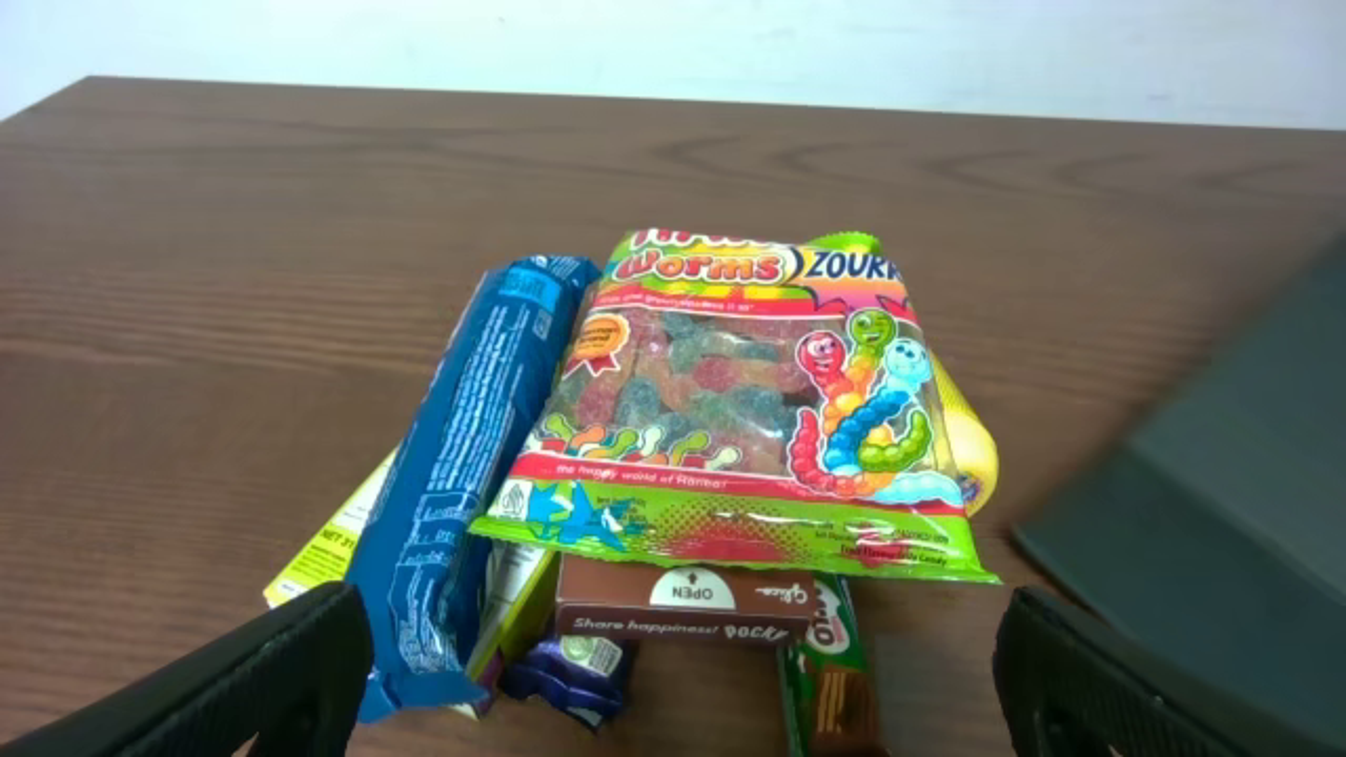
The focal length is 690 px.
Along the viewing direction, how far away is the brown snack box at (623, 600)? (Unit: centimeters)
roughly 19.1 cm
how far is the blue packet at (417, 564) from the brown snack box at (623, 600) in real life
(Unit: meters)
roughly 0.057 m
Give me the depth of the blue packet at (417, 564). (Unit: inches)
roughly 7.2 in
